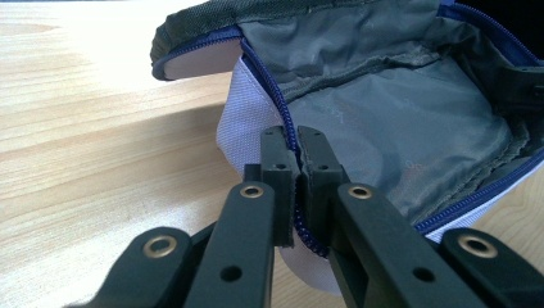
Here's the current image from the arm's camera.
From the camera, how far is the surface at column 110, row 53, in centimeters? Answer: 25.5 cm.
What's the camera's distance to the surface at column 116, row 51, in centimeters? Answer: 25.7 cm.
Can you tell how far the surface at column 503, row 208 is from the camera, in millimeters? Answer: 302 mm.
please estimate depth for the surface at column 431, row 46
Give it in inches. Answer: 8.4 in.
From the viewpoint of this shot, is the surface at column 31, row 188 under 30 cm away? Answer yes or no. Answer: Yes.
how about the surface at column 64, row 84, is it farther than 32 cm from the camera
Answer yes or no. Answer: No.
